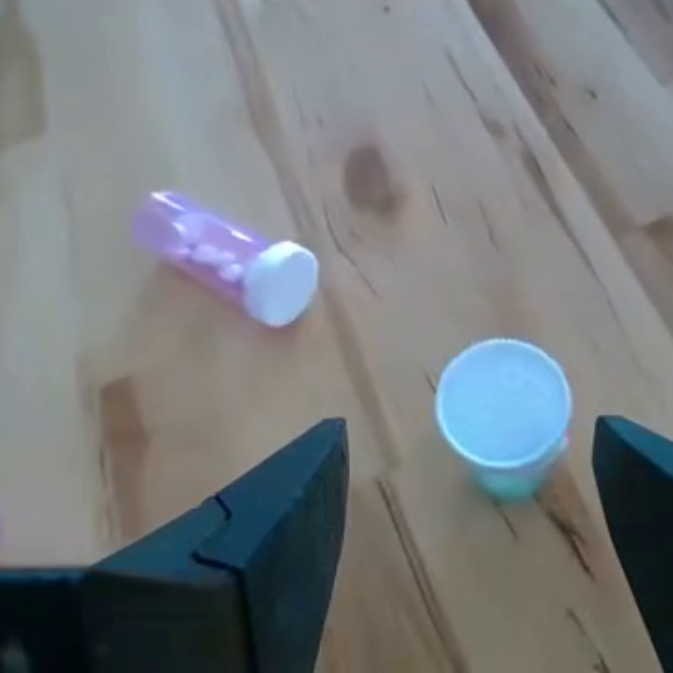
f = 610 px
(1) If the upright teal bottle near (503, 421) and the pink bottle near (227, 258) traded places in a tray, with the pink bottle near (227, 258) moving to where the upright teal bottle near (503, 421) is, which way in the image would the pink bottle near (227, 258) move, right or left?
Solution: Right.
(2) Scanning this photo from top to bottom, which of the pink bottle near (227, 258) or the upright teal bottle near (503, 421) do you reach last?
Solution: The upright teal bottle.
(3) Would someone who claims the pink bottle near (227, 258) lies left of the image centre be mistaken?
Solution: No.
